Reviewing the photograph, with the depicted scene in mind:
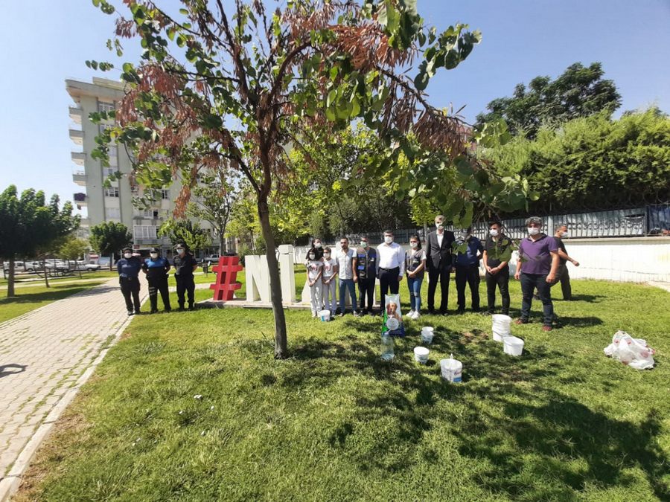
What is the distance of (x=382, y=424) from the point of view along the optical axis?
2926 millimetres

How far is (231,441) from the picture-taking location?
2758 mm

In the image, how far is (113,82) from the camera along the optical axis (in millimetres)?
47562

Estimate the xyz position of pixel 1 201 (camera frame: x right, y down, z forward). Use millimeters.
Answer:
(-16063, -2400, 14531)

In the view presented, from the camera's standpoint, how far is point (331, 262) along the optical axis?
279 inches

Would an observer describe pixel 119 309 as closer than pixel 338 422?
No

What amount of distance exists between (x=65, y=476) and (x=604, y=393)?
5.19 m

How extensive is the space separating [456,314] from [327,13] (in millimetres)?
5832

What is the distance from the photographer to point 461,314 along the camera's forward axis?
6.54m

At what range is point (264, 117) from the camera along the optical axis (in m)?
3.89

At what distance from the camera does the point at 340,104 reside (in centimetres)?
188

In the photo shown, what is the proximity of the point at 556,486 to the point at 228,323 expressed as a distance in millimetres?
6233

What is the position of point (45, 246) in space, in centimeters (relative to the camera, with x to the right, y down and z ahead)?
(-1537, -24, 1602)

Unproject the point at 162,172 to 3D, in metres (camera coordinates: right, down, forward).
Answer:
(-1.92, -0.87, 3.37)

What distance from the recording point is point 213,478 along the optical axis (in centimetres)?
234

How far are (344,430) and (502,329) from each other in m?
3.30

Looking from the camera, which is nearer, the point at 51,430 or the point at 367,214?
the point at 51,430

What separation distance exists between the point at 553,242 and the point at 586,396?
10.1 ft

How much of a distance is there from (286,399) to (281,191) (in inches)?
132

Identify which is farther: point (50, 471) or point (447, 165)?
point (50, 471)

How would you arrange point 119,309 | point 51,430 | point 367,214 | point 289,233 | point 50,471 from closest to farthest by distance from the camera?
point 50,471
point 51,430
point 119,309
point 367,214
point 289,233

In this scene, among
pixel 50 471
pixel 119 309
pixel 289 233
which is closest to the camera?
pixel 50 471

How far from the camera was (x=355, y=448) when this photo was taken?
2.63m
